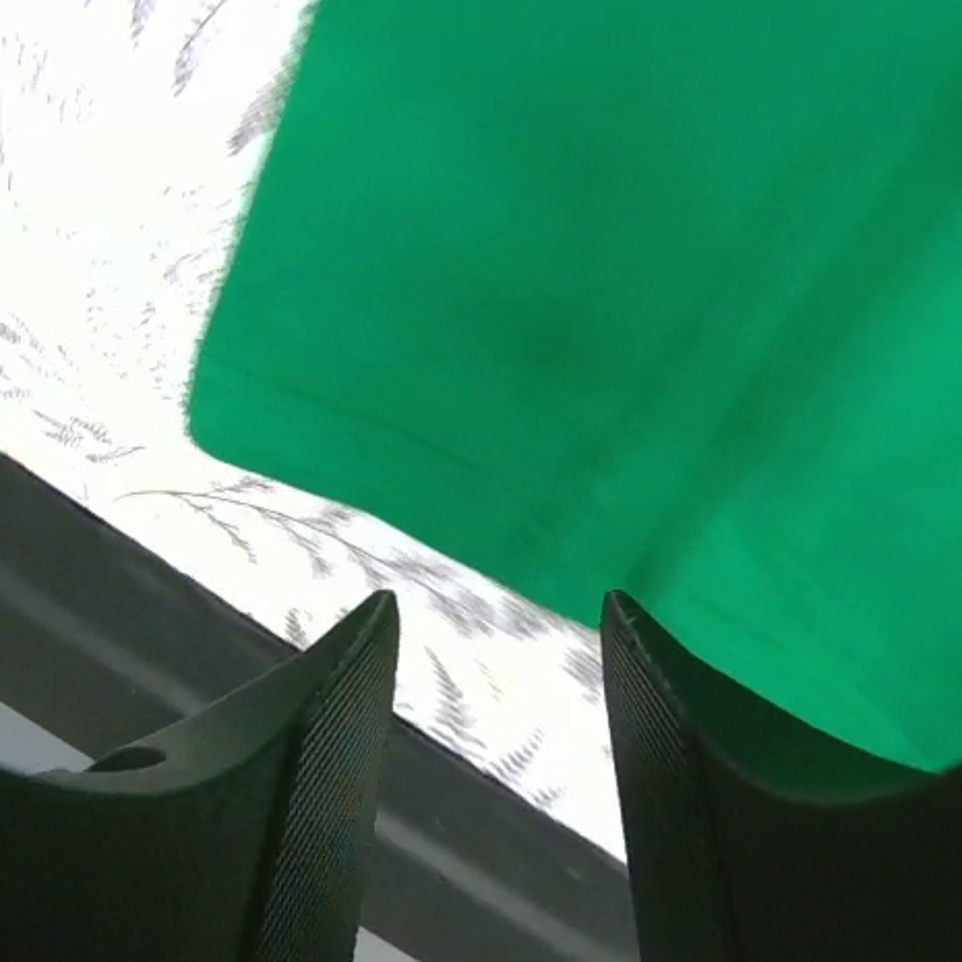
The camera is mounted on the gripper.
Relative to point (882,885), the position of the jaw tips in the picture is higher.
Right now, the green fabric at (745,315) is 89 millimeters from the gripper tips.
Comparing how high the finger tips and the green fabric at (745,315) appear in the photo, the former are lower.
